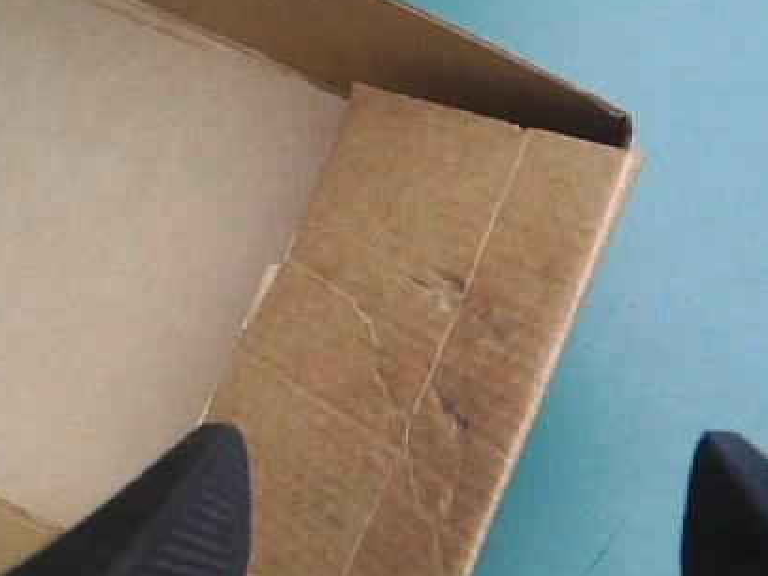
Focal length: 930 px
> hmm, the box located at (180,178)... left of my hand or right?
left
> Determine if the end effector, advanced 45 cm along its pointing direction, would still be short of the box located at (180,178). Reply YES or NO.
NO
